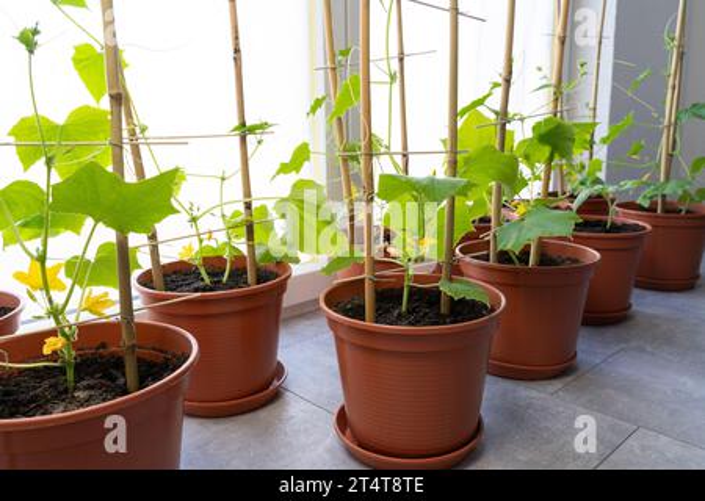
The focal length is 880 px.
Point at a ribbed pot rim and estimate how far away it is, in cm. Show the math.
Position in the image: (411, 327)
Endpoints: (323, 312), (500, 313)
Size in the image = √((500 − 323)² + (313 − 312)²) = 177 px
Actual size ≈ 28.1 cm
Depth = focal length × actual size ÷ size in the image = 880 × 28.1 ÷ 177 = 139.7 cm
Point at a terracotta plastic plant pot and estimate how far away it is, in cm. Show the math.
Position in the image: (411, 381)
Endpoints: (353, 281), (458, 461)
Size in the image = √((458 − 353)² + (461 − 281)²) = 208 px
Actual size ≈ 34.3 cm
Depth = focal length × actual size ÷ size in the image = 880 × 34.3 ÷ 208 = 145.1 cm
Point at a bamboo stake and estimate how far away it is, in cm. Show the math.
Position in the image: (141, 177)
Endpoints: (124, 86), (162, 290)
Size in the image = √((162 − 124)² + (290 − 86)²) = 208 px
Actual size ≈ 37.7 cm
Depth = focal length × actual size ÷ size in the image = 880 × 37.7 ÷ 208 = 159.5 cm
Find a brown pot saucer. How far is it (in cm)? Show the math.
Position in the image: (403, 461)
Endpoints: (340, 440), (473, 450)
Size in the image = √((473 − 340)² + (450 − 440)²) = 133 px
Actual size ≈ 22.4 cm
Depth = focal length × actual size ÷ size in the image = 880 × 22.4 ÷ 133 = 148.2 cm
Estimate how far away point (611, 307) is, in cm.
213.2
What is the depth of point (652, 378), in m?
1.81
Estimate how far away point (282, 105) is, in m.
2.14
